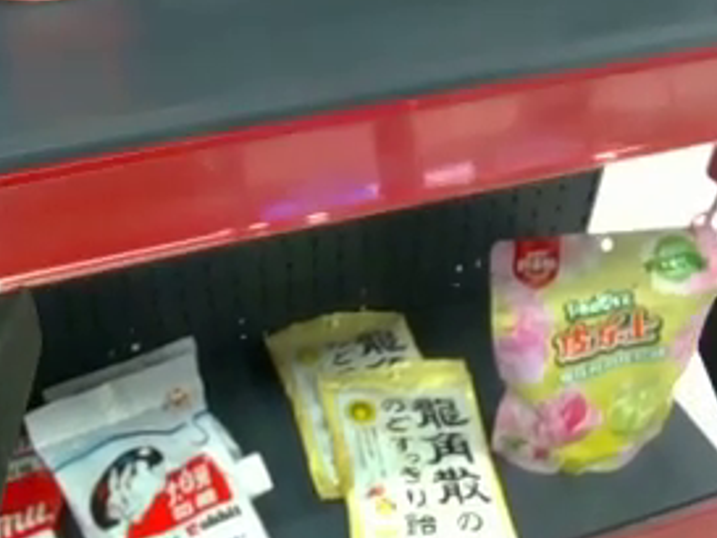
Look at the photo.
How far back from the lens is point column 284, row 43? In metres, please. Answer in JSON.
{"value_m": 0.363}
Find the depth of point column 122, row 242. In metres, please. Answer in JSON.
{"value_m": 0.310}
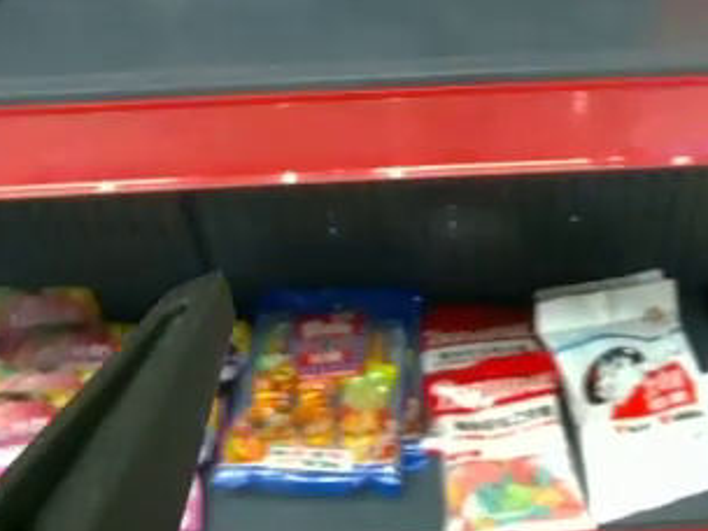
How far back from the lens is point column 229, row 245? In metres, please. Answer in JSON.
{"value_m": 0.789}
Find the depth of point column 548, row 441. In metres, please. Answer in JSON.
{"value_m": 0.630}
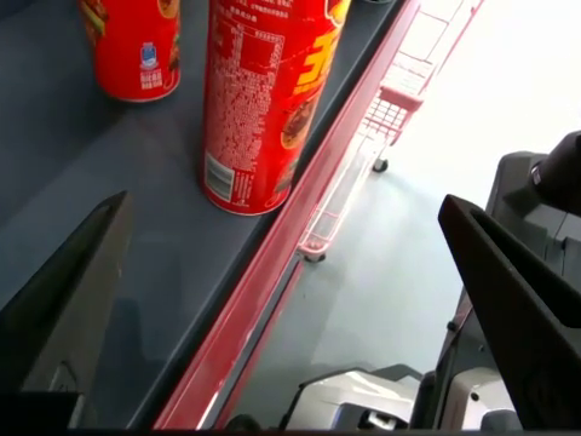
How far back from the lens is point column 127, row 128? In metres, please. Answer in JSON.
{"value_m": 0.290}
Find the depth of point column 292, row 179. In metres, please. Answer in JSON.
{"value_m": 0.298}
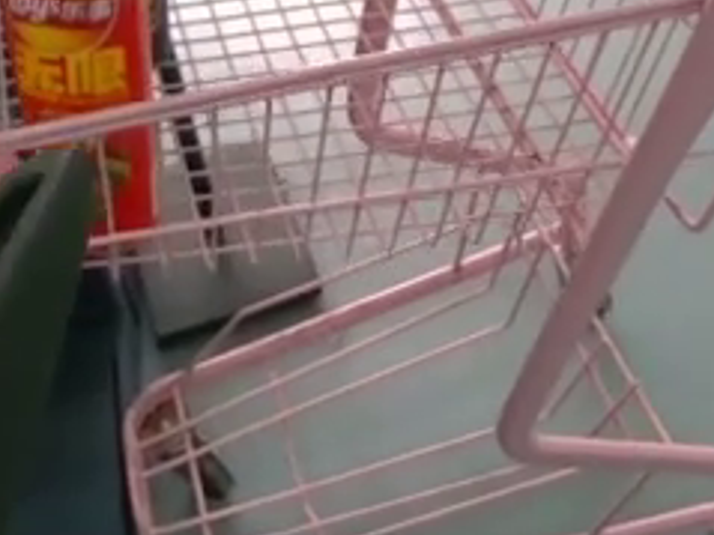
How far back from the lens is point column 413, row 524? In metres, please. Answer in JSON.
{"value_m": 1.074}
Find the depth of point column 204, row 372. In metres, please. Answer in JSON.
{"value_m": 1.086}
